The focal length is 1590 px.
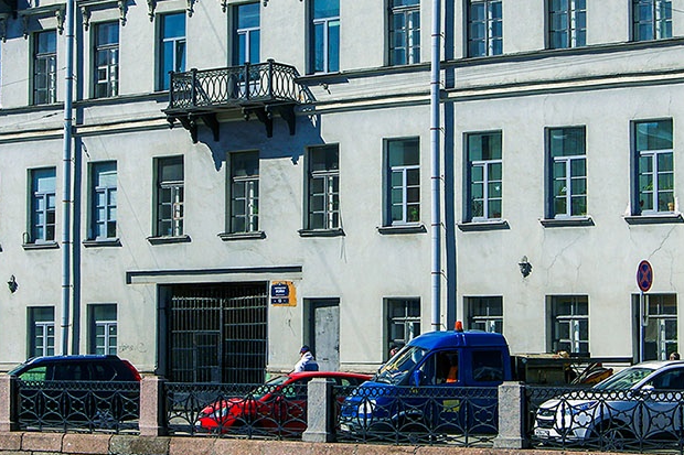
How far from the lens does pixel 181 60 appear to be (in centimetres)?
3480

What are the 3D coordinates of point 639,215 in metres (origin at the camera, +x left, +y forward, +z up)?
(-5.35, 28.62, 0.22)

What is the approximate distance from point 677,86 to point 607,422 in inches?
449

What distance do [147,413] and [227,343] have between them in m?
12.5

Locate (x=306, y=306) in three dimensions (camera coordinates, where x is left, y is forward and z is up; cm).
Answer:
(73, 3264, -162)

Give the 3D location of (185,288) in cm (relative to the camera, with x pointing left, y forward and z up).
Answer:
(336, 3448, -130)

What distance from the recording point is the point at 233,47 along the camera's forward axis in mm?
33873

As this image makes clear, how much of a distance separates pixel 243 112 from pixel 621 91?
8437 millimetres

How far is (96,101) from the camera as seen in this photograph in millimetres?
35680

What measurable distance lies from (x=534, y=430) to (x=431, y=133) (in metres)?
12.7

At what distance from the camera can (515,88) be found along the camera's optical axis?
29999 mm

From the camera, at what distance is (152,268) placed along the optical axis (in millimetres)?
34784

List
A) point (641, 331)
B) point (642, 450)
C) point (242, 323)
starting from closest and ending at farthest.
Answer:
point (642, 450) → point (641, 331) → point (242, 323)

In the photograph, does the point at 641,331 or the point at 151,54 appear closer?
the point at 641,331

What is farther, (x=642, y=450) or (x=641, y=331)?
(x=641, y=331)

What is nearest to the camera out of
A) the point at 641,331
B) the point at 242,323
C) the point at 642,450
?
the point at 642,450

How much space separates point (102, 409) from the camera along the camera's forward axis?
2214 centimetres

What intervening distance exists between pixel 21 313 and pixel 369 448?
1865cm

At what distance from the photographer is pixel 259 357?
1317 inches

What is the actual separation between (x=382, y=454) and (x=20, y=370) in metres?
8.85

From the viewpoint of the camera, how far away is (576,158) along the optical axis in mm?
29570

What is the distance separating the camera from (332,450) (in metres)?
19.7

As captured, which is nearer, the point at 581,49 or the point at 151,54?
the point at 581,49
